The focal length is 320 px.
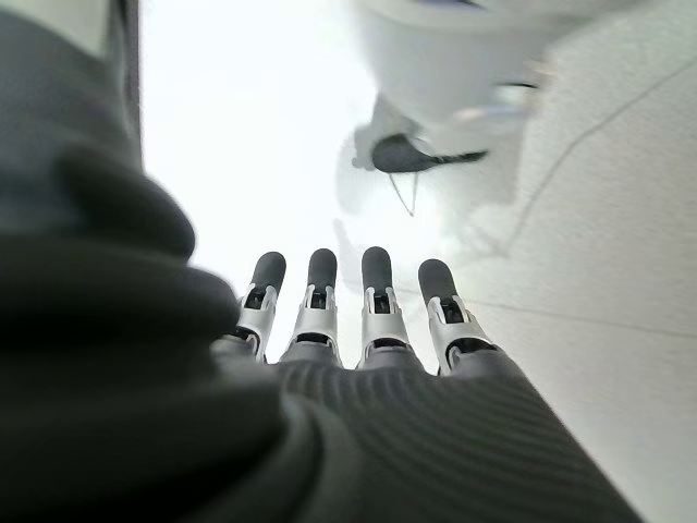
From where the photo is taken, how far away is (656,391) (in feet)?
1.72

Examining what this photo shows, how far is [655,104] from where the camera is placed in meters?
0.44

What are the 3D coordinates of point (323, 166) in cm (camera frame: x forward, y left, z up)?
(56.4, -0.6, 17.1)

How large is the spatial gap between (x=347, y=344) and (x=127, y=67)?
0.61m

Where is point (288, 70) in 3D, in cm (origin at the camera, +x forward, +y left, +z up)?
(54.1, 5.4, 32.4)

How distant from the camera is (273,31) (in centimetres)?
53.2

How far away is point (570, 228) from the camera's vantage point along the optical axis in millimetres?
502

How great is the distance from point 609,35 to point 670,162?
20.0 centimetres

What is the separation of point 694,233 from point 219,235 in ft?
2.53

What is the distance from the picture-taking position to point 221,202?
62.1cm

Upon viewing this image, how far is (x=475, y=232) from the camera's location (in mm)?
534

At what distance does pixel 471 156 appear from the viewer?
510 mm

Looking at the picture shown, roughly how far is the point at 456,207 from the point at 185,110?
1.668ft

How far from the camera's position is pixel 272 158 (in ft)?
1.91

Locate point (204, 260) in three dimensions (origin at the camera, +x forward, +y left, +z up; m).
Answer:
(0.660, 0.236, 0.007)

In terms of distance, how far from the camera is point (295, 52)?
533mm

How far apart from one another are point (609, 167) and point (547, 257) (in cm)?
15.3

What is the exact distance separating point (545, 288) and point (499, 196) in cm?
16.9
